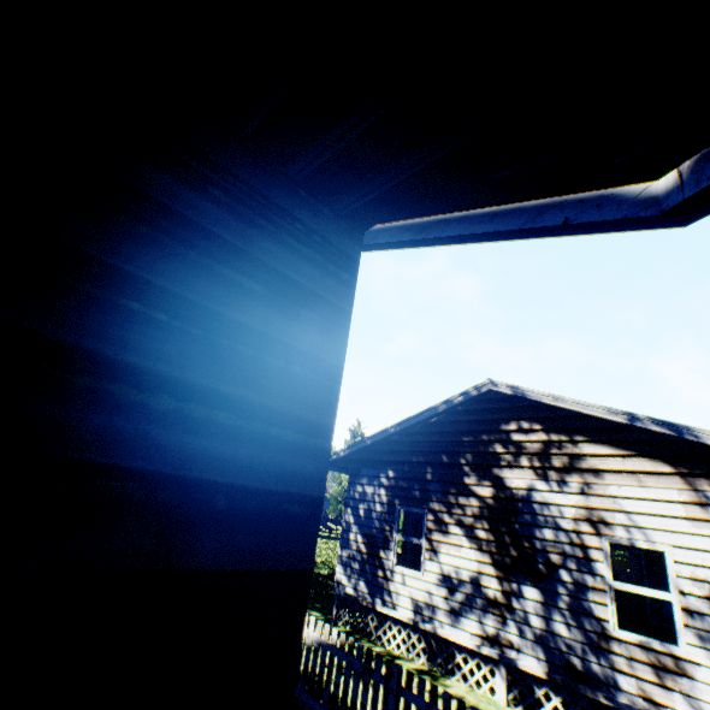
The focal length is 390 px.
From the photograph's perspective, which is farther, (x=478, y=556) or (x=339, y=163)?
(x=478, y=556)

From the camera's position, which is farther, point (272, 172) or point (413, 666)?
point (413, 666)

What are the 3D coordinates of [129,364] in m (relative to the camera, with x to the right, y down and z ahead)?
(-0.59, 0.02, 0.99)

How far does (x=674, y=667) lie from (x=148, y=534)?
8958mm

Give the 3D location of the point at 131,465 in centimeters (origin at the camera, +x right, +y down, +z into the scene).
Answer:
(-56, 28, 96)

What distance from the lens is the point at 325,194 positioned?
158cm

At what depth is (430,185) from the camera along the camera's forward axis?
1471 mm

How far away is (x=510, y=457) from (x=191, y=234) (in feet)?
31.1

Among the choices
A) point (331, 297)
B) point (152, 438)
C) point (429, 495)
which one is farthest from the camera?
point (429, 495)

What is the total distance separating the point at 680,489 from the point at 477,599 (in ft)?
15.2

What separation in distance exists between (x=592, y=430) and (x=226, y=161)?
908 centimetres

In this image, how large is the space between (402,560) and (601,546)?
7.62 meters

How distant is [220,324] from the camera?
46.9 inches

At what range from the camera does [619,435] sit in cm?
789

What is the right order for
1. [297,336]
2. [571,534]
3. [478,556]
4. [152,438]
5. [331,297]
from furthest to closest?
[478,556] → [571,534] → [331,297] → [297,336] → [152,438]

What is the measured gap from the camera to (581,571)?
298 inches

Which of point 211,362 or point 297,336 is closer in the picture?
point 211,362

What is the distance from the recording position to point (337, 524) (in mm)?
40235

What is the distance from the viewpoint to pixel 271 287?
135cm

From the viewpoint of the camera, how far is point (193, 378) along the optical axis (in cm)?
110

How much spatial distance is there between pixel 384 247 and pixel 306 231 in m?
1.00

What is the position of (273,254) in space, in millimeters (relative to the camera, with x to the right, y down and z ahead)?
(-297, -366, 1379)

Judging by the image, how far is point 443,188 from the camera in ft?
4.84
